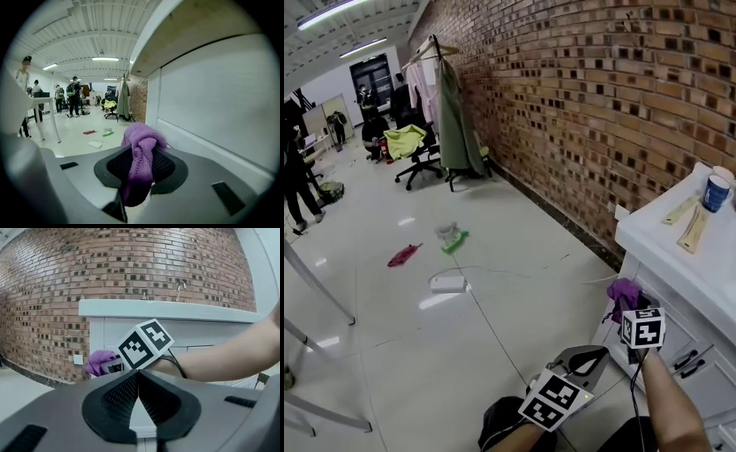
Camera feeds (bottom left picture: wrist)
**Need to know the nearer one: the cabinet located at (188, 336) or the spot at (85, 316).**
spot at (85, 316)

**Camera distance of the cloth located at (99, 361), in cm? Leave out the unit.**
26.4

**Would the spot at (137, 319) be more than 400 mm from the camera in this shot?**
No.

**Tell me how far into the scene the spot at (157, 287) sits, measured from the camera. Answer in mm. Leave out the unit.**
714

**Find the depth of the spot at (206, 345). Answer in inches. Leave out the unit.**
13.1

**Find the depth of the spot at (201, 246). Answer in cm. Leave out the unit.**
65.3

